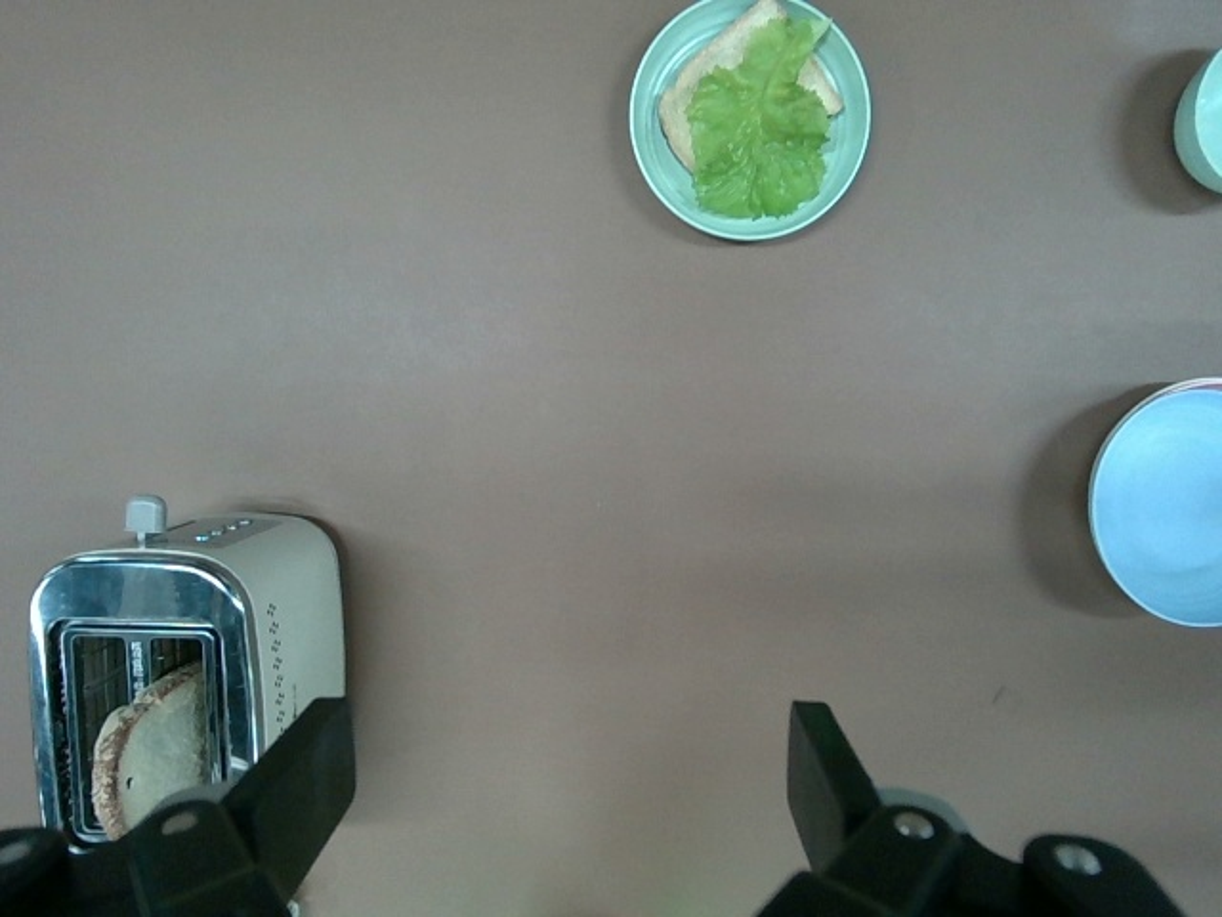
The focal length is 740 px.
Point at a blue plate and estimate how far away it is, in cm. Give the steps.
Pixel: (1156, 482)
Endpoints: (1156, 394), (1156, 614)
Apparent size = 614 − 394 = 220 px
Real size ≈ 19.5 cm
Distance from the camera = focal length × real size / apparent size = 740 × 19.5 / 220 = 65.6 cm
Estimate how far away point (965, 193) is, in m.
0.636
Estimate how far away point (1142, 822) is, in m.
0.700
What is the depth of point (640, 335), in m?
0.646
